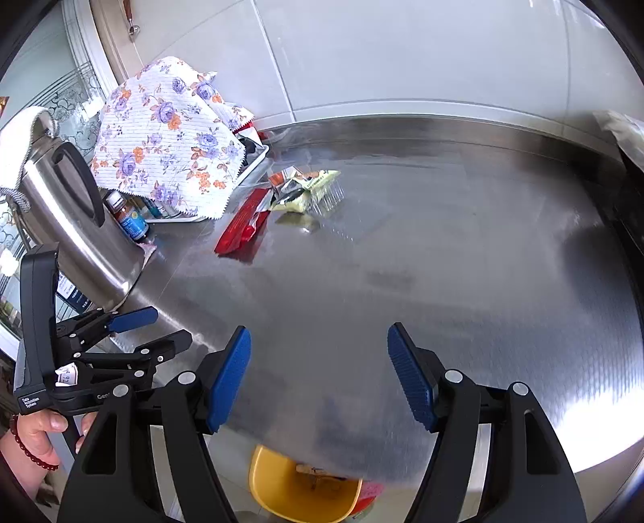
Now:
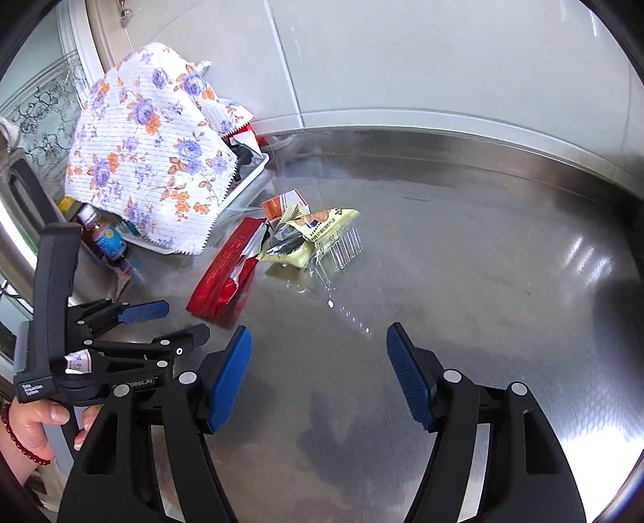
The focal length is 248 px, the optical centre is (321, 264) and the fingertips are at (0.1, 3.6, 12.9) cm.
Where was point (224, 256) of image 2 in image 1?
[241, 214]
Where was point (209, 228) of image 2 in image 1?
[226, 200]
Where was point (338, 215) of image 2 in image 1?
[326, 173]
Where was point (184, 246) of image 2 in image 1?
[208, 213]
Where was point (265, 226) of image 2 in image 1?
[272, 191]
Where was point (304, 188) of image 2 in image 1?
[300, 166]
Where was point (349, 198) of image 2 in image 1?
[335, 169]
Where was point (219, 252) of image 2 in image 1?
[237, 213]
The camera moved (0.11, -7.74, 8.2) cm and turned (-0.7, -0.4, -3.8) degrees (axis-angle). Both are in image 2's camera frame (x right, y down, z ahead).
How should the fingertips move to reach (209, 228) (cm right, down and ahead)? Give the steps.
Match in image 1: (226, 200)
Lens distortion: too large to triangulate
Estimated depth ≈ 31.1 cm
Right of the camera ≈ -15.2 cm
Down from the camera ≈ -4.9 cm
Offset = (right, down, depth) - fingertips = (-15.2, -4.9, 31.1) - (0.1, 3.6, 12.9) = (-15.3, -8.5, 18.2) cm
Is that point where the fingertips would close? no
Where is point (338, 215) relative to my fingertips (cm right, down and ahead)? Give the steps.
Match in image 1: (326, 173)
Lens distortion: too large to triangulate
Estimated depth ≈ 23.6 cm
Right of the camera = (x - centre x) × depth / focal length = (338 - 321) × 23.6 / 248 = 1.6 cm
Down from the camera = (y - centre y) × depth / focal length = (215 - 264) × 23.6 / 248 = -4.7 cm
Offset = (right, down, depth) - fingertips = (1.6, -4.7, 23.6) - (0.1, 3.6, 12.9) = (1.5, -8.3, 10.7) cm
Is that point where the fingertips would close? no
